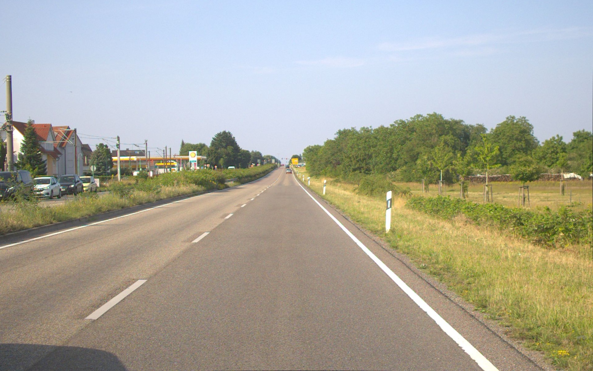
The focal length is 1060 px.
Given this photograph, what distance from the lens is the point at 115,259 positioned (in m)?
19.3

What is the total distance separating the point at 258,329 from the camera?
35.5 ft

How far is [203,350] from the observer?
9.45 meters

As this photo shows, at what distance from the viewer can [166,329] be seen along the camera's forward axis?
10.8 m

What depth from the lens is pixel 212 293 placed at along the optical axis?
14.2 metres

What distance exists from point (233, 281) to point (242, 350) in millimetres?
6262

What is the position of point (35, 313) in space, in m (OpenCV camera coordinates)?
(-2.92, 1.47, 11.90)

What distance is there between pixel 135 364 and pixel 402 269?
32.4 feet

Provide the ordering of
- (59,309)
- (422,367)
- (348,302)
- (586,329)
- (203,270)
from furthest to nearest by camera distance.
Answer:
(203,270) > (348,302) > (59,309) > (586,329) > (422,367)

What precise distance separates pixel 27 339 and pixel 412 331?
3.82 m

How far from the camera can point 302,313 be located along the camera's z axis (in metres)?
12.2

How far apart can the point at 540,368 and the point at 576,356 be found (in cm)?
75

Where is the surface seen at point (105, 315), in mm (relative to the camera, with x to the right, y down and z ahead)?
(-2117, 1485, 11842)

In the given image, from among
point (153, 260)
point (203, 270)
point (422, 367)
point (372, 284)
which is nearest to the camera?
point (422, 367)

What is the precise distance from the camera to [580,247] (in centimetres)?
2399

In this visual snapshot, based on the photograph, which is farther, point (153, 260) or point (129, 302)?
point (153, 260)

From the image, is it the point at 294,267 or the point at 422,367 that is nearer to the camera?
the point at 422,367

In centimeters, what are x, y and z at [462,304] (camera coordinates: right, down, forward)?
(214, 155, 1347)

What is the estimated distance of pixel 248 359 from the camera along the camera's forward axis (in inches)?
360

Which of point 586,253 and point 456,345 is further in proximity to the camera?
point 586,253

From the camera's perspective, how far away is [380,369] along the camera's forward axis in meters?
8.74

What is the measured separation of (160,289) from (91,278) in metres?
1.85

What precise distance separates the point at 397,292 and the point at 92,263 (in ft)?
21.0
